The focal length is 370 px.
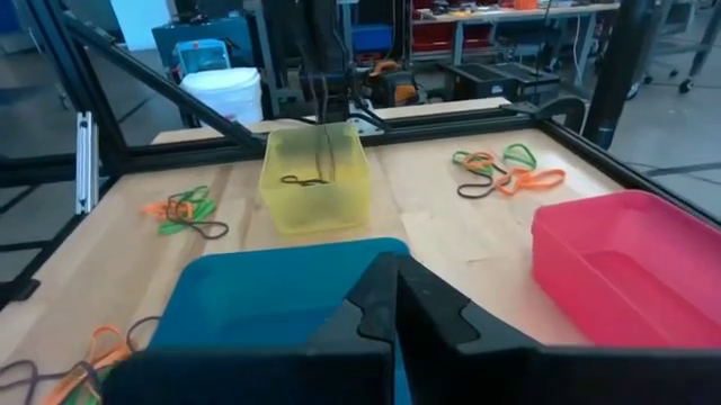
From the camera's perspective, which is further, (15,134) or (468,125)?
(15,134)

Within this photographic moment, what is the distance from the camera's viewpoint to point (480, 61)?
3.485m

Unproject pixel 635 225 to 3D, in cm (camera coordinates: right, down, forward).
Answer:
(27.1, 2.1, 35.9)

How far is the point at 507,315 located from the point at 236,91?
213.2cm

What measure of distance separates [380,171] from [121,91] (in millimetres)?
3967

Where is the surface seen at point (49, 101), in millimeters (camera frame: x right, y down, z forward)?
(-3164, -1038, 3662)

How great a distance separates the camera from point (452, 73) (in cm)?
241.9

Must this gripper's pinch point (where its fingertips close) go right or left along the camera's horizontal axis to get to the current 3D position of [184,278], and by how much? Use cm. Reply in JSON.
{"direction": "left", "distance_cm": 15.2}

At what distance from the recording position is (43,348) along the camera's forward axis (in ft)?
1.047

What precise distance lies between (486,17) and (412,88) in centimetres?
133.8

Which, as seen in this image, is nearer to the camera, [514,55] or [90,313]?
[90,313]

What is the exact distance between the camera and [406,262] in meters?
0.098

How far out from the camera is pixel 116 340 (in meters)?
0.322

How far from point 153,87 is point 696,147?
312.5 centimetres

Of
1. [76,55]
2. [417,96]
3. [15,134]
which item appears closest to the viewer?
[76,55]

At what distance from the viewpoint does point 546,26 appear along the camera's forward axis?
3290 mm

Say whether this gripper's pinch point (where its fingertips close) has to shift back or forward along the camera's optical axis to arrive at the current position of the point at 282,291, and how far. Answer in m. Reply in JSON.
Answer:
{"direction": "forward", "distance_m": 0.216}

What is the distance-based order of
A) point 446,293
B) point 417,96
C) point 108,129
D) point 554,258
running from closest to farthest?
point 446,293 → point 554,258 → point 108,129 → point 417,96

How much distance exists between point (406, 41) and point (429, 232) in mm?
3306

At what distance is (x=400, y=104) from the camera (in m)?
2.116

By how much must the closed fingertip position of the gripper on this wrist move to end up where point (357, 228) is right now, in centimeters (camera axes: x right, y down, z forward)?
(-1.6, 1.1, 33.3)

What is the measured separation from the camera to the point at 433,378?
6.8 cm

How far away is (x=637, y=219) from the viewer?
0.357 meters

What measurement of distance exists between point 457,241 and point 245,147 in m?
0.393

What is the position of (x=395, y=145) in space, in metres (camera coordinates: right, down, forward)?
(0.059, -0.102, 0.636)

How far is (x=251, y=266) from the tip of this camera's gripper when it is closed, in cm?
22.9
